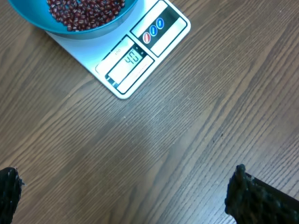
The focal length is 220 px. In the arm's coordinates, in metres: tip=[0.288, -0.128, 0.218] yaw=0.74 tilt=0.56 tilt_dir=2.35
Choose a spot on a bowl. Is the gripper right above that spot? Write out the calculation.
Bowl: at (73, 9)
Going straight down, the gripper lands at: (130, 142)
Offset right in the picture ~ -0.077 m
Offset up in the picture ~ 0.178 m
Picture right, in the arm's axes = (cos(yaw), sin(yaw)) = (cos(0.74), sin(0.74)) = (0.738, 0.674)
Picture up, in the arm's axes = (-sin(yaw), cos(yaw)) = (-0.674, 0.738)
Move = offset right * picture right + offset up * picture up = -0.077 * (0.738, 0.674) + 0.178 * (-0.674, 0.738) = (-0.177, 0.079) m
New position = tip + move = (0.288, -0.128) + (-0.177, 0.079) = (0.111, -0.049) m
Distance to move = sqrt((-0.177)**2 + 0.079**2) = 0.194 m
Lined up (within 0.02 m)? 0.194 >= 0.02, so no
